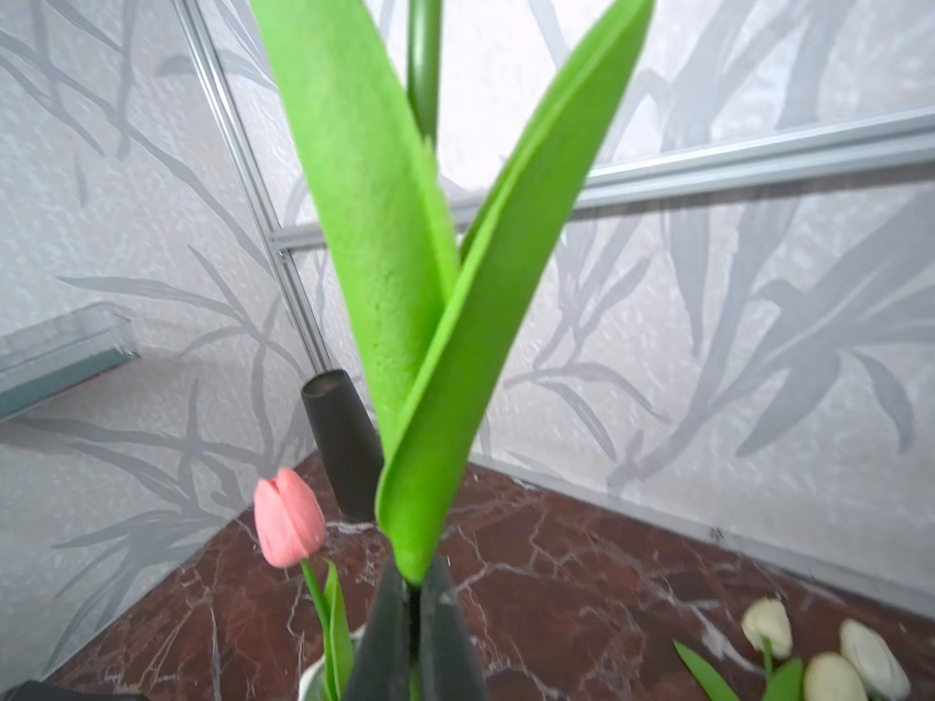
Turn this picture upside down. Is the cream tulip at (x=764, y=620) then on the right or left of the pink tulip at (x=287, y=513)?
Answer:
left
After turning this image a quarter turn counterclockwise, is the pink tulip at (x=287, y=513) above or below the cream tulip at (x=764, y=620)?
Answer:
below
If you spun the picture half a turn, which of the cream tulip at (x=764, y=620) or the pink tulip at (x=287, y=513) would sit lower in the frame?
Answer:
the pink tulip
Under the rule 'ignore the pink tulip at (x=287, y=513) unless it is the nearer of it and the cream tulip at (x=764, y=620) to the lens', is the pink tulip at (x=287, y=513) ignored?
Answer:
no
